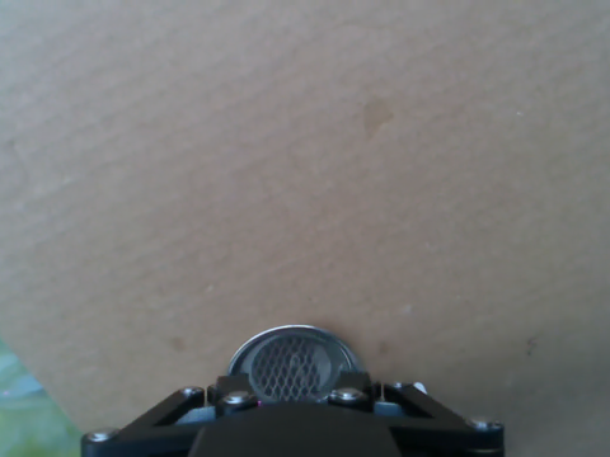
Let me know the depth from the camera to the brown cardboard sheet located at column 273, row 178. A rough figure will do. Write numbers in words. Twenty-three centimetres.
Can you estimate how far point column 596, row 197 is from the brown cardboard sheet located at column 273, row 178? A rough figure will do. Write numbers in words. Fourteen centimetres.
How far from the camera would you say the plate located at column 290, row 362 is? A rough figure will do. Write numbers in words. Twenty-four centimetres.
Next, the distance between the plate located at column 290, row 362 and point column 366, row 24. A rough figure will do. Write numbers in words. Fourteen centimetres.
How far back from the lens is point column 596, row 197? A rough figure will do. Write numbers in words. Twenty-four centimetres.
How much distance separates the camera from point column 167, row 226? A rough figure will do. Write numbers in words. Twenty-three centimetres.
